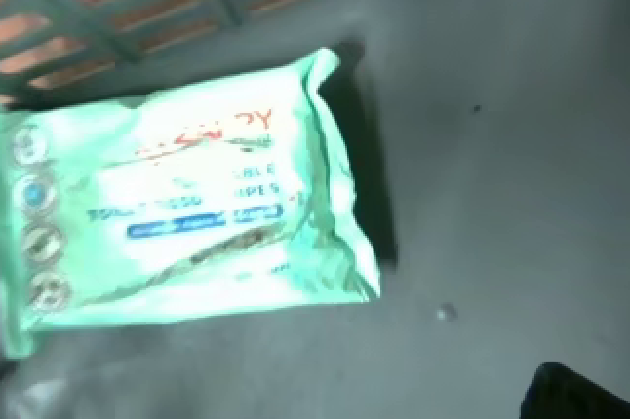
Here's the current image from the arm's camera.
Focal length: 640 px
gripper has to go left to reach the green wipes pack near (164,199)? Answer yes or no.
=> yes
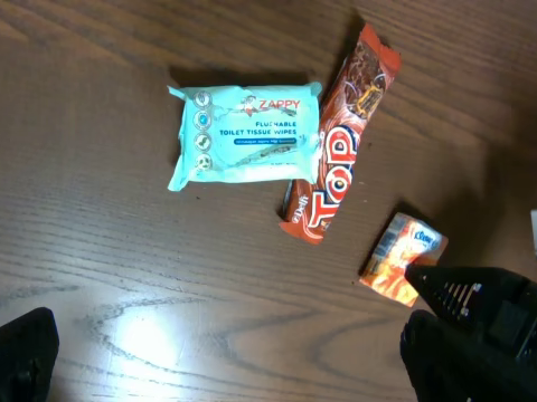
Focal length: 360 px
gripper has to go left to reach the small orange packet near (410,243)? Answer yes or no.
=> no
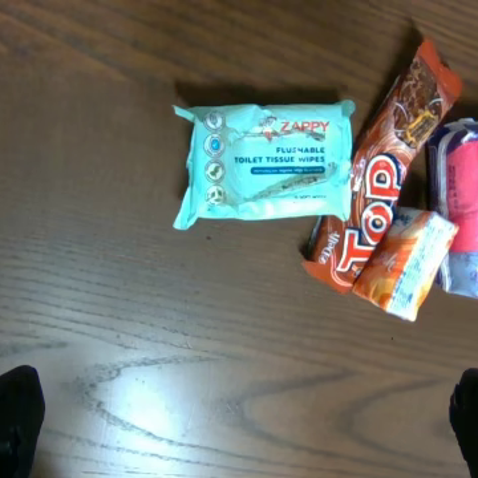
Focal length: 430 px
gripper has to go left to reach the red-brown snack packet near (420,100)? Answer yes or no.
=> no
